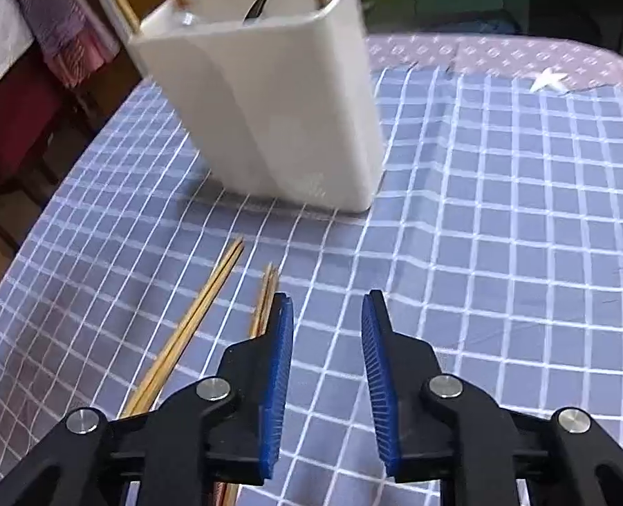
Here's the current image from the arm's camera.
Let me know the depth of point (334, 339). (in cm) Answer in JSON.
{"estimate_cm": 26.0}
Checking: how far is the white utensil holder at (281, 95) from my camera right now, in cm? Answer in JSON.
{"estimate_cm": 22.8}
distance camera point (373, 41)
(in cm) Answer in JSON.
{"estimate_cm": 43.1}
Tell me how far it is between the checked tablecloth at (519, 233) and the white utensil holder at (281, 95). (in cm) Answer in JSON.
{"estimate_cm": 17.8}
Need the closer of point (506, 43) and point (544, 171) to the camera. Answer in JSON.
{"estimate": "point (544, 171)"}
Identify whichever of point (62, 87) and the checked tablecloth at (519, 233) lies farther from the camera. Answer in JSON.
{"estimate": "point (62, 87)"}
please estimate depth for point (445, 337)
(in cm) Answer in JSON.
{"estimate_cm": 24.1}
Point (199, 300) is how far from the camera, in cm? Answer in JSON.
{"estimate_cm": 29.7}
